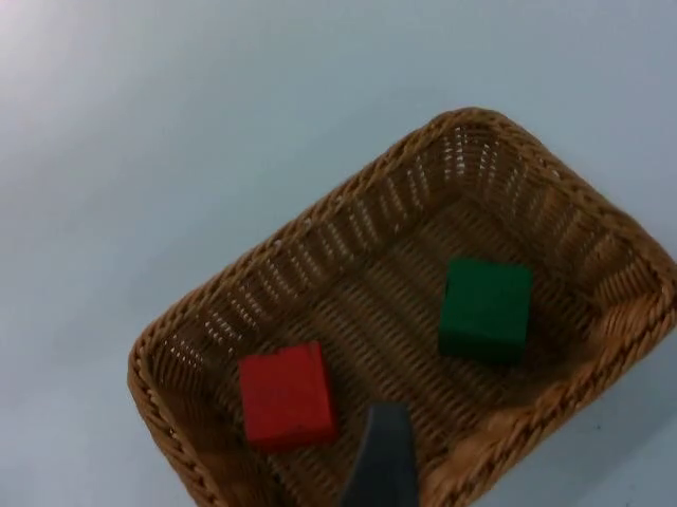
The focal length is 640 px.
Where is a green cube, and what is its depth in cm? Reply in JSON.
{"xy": [483, 310], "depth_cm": 37.1}
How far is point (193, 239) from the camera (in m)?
0.487
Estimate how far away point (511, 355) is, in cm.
38.0
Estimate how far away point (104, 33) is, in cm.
58.6
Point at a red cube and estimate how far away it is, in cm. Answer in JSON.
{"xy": [286, 394], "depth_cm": 36.5}
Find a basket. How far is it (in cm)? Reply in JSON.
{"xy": [317, 232], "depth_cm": 41.3}
